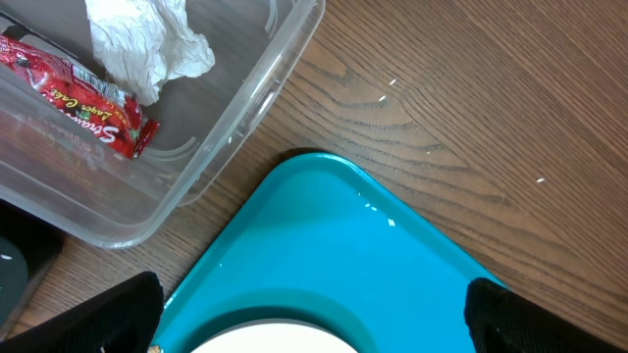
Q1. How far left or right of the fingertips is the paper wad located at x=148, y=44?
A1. 9.3cm left.

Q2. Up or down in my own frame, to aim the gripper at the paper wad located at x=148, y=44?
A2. Up.

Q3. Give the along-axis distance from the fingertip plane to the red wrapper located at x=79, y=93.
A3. 12.1cm.

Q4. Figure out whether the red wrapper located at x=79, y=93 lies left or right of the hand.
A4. Left.

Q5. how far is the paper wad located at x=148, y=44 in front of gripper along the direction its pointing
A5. 12.1cm.

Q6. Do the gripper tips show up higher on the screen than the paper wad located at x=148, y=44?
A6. No.

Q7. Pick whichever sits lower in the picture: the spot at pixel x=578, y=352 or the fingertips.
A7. The spot at pixel x=578, y=352.

